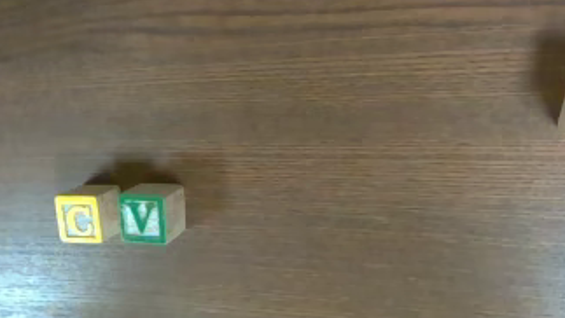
Operator: Please identify which of the spot at (457,268) and the spot at (53,280) is nearest the camera.
Robot: The spot at (457,268)
Operator: Based on this photo, what's the distance between the spot at (371,233) and the spot at (252,210), in millimetres? Spell it out.
Robot: Seventy-two millimetres
Operator: Estimate depth: the spot at (252,210). Answer in millimetres. Spell it out.
Robot: Three hundred forty-four millimetres
Operator: Next, the distance between the spot at (457,268) and the spot at (410,27). Answer in millimetres. Spell it out.
Robot: One hundred thirty-five millimetres
